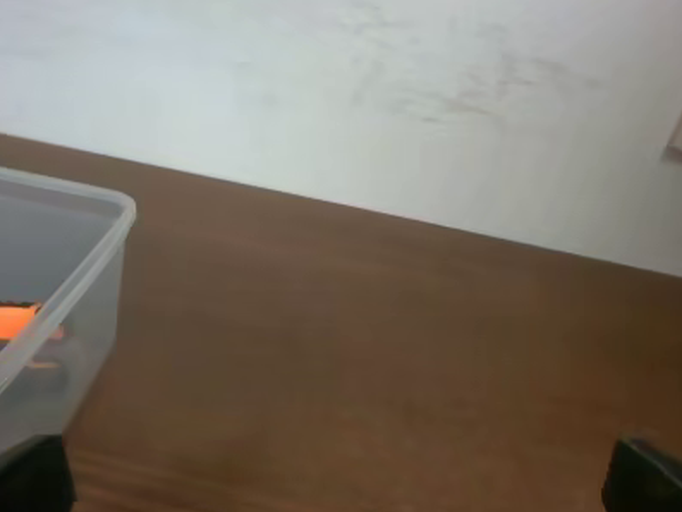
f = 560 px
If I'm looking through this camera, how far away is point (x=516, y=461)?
Close to 34.4cm.
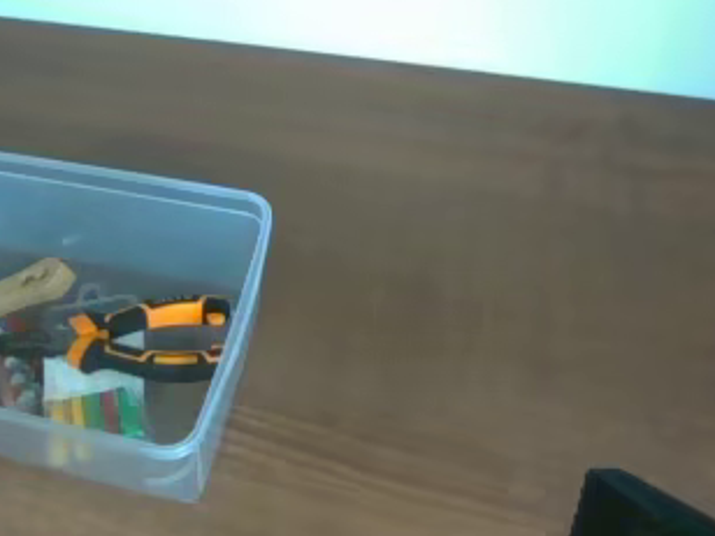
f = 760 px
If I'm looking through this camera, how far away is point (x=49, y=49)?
Close to 72.2cm.
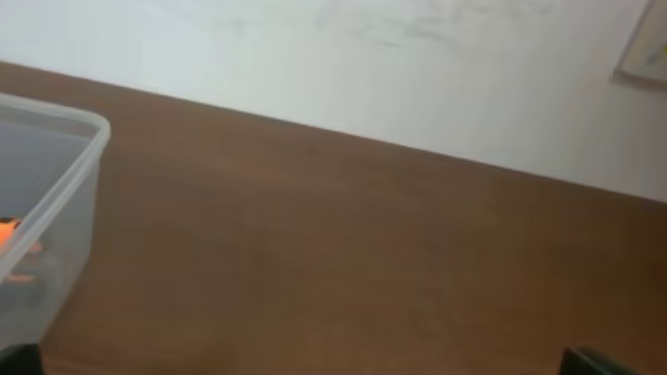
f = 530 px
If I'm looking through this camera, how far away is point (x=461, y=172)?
Close to 62.0cm.
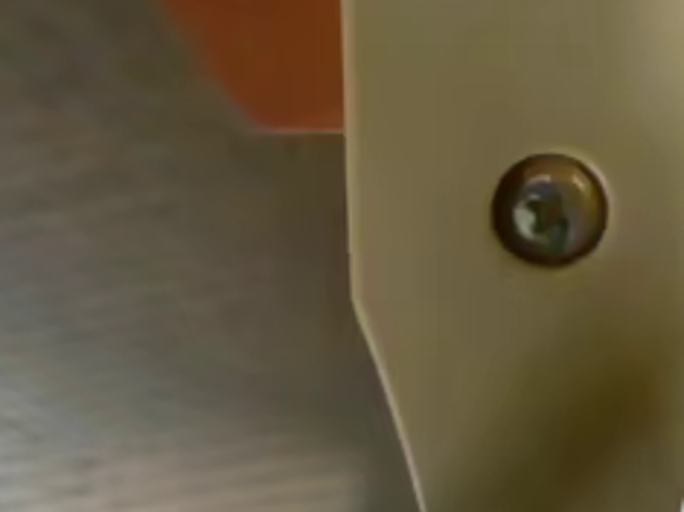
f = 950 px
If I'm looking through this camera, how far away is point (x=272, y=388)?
Close to 11.2cm.
